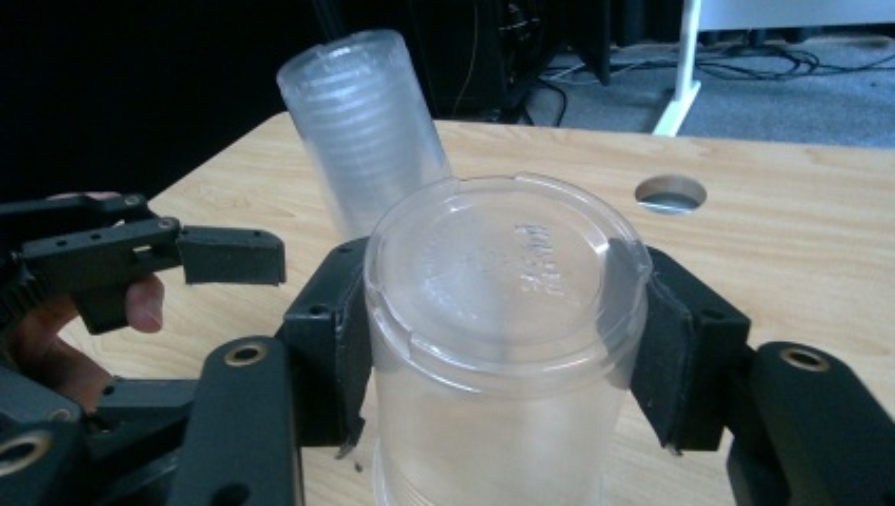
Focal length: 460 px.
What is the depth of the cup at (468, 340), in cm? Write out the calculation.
Actual span ≈ 4.7 cm
Endpoints: (372, 340), (638, 340)
Span in pixels = 638 - 372 = 266 px
Distance = focal length × actual span / span in pixels = 460 × 4.7 / 266 = 8.1 cm
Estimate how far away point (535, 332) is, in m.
0.08
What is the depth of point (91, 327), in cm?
18.6
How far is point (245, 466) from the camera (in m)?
0.05
